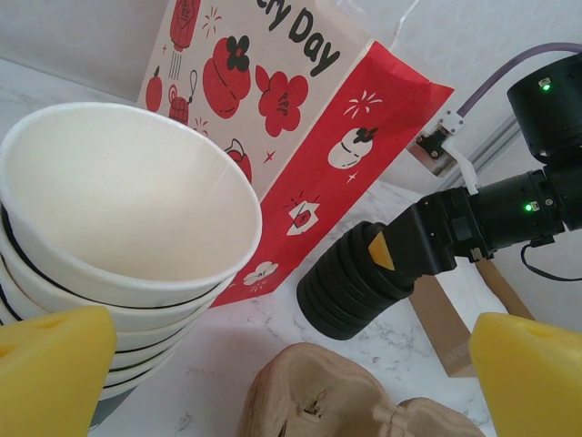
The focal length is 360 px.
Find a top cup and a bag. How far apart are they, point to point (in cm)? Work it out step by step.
Top cup: at (128, 207), depth ≈ 17.2 cm
Bag: at (284, 81), depth ≈ 21.5 cm
Gap across the image ≈ 10.7 cm
Depth gap = 21.5 - 17.2 = 4.3 cm
Straight-line distance = √(gap across the image² + depth gap²) = √(10.7² + 4.3²) = 11.5 cm
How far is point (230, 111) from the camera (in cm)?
25.2
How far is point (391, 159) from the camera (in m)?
0.28
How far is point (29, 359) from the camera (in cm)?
6.6
